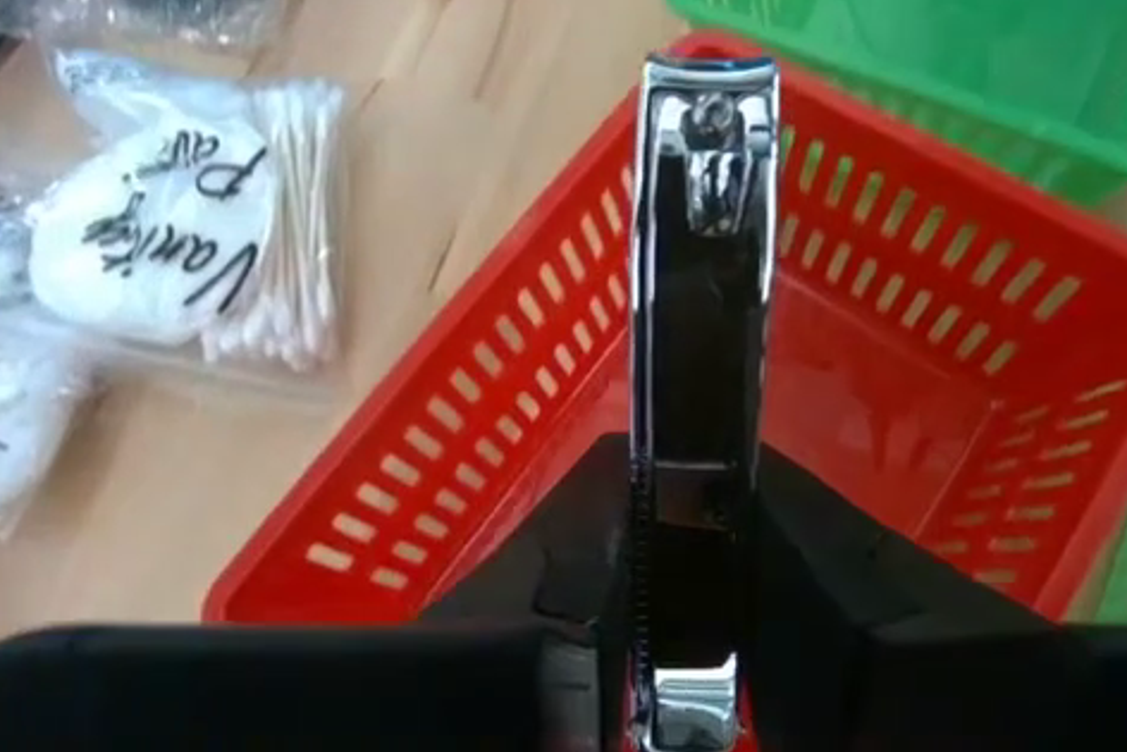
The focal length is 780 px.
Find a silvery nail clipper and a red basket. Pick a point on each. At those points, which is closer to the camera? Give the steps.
Silvery nail clipper: at (707, 132), depth: about 7.4 cm
Red basket: at (987, 340), depth: about 17.2 cm
Depths: 7.4 < 17.2
Answer: silvery nail clipper
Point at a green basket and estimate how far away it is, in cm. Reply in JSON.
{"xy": [1030, 17], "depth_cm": 22.5}
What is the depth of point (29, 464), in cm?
18.5
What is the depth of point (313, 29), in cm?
25.2
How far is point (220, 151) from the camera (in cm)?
19.4
